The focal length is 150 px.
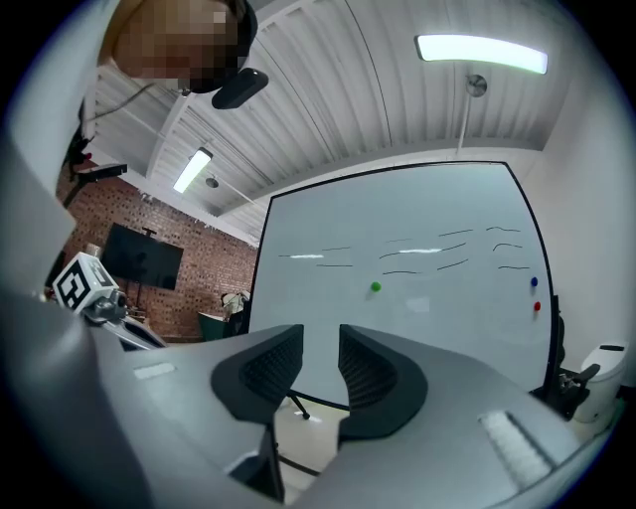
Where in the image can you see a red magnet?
(537, 306)

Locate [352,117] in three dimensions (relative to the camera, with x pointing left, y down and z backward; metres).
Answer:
(-0.300, -1.225, -1.078)

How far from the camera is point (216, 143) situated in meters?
1.303

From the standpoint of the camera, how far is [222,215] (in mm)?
2661

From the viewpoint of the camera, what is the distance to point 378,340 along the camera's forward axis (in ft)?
0.252

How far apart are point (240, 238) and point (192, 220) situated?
1.125 m

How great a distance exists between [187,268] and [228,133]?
2412 millimetres

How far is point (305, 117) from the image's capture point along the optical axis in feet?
3.631

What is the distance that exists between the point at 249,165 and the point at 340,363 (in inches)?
85.28

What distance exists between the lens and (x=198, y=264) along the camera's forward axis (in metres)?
2.437

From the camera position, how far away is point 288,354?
0.284ft

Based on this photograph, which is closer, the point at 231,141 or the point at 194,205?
the point at 231,141

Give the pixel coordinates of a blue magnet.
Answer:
(533, 282)

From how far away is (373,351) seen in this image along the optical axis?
67 mm

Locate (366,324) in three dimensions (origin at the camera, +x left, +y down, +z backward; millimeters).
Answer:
(-142, 220, -419)

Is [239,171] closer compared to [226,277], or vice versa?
[239,171]

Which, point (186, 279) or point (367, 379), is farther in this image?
point (186, 279)

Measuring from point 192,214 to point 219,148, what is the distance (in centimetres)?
169.8

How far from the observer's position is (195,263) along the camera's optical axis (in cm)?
239.0
